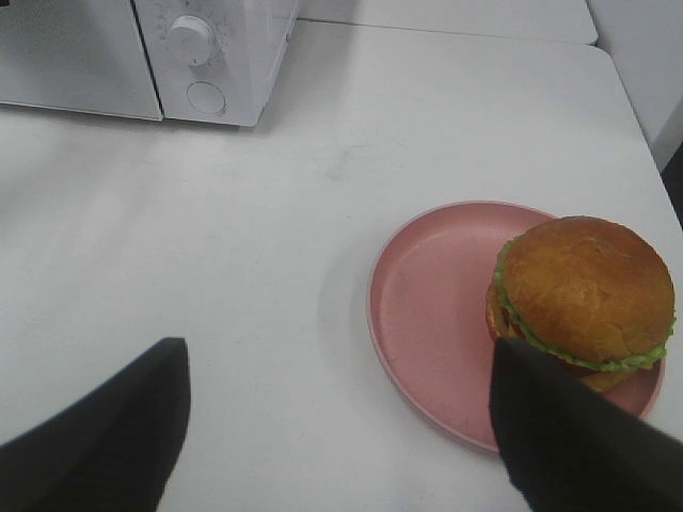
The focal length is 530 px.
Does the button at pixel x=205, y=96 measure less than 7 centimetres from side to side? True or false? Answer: true
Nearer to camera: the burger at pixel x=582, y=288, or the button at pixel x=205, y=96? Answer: burger
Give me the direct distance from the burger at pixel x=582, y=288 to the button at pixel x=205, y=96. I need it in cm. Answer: 36.5
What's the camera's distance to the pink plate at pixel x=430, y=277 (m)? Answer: 0.418
